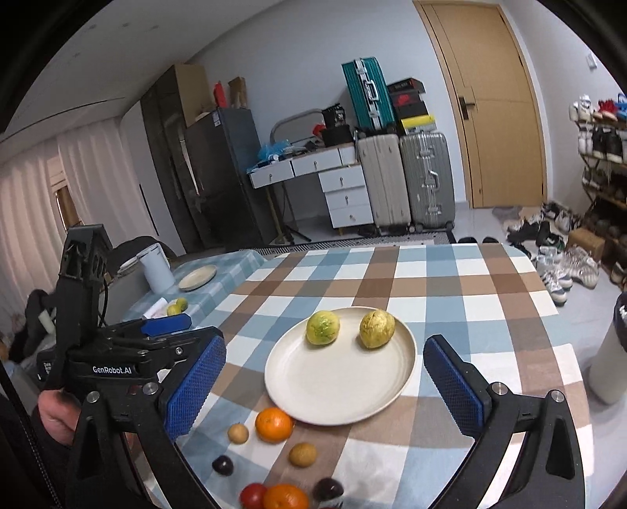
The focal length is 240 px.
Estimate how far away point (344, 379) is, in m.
0.286
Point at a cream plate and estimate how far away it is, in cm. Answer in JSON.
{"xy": [337, 396], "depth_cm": 26.6}
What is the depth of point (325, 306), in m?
0.450
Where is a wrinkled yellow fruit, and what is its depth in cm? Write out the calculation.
Location: (376, 328)
Edges: (360, 322), (391, 338)
Apparent span = √((391 − 360)² + (338 − 322)²) = 35 px
True span ≈ 4.7 cm
Depth = focal length × true span / apparent span = 240 × 4.7 / 35 = 32.2 cm
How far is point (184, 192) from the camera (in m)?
2.387
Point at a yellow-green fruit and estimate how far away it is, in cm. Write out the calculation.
Location: (322, 328)
Edges: (320, 346), (325, 310)
Apparent span = √((325 − 320)² + (346 − 310)²) = 36 px
True span ≈ 5.4 cm
Depth = focal length × true span / apparent span = 240 × 5.4 / 36 = 36.0 cm
